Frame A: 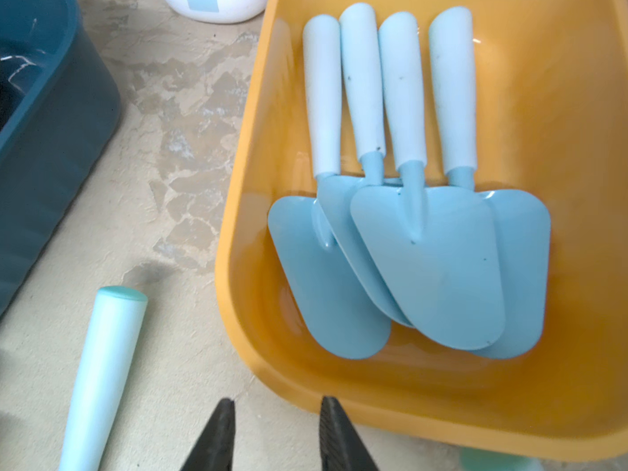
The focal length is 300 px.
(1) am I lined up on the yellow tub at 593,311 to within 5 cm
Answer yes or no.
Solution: No
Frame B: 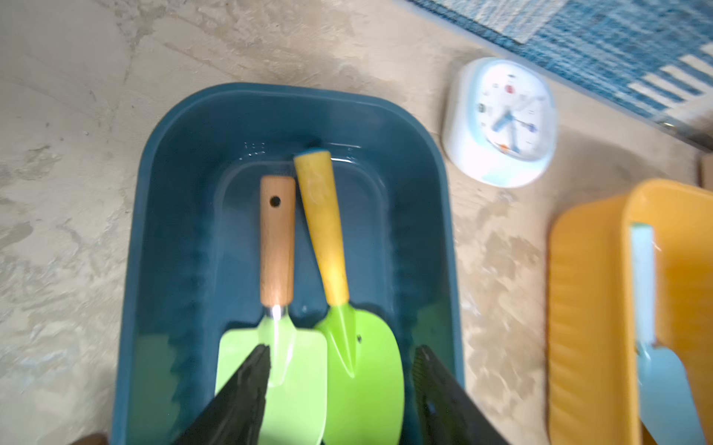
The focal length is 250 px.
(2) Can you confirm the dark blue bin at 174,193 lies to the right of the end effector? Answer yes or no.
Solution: No
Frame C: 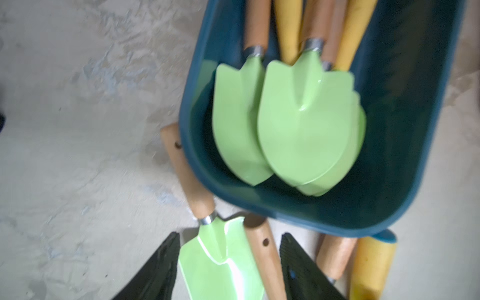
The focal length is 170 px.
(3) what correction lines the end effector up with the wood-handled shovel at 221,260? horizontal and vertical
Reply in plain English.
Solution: That's 1 cm left and 8 cm down.
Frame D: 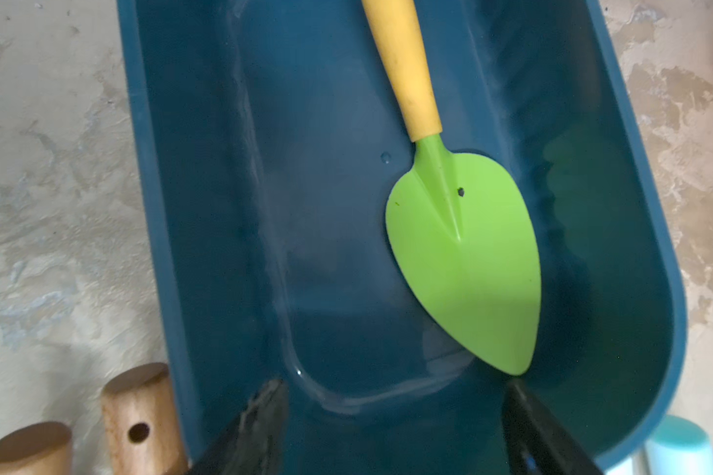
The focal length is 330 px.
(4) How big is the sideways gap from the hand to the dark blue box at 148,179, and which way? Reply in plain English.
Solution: Should be 8 cm left.
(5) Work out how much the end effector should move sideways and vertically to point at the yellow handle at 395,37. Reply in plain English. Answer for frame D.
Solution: Jog 0 cm left and 9 cm up.
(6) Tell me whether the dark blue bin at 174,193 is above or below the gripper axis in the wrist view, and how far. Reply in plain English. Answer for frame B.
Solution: That's 4 cm up, gripper frame.
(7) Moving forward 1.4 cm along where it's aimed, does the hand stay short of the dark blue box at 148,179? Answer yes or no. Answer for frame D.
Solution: Yes
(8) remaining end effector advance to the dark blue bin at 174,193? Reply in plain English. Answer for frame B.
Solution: Roughly 6 cm ahead of the tips.
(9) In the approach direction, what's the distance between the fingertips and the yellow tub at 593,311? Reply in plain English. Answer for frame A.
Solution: 4 cm along the approach axis.
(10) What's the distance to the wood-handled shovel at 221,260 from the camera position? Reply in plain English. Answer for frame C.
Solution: Estimated at 16 cm.
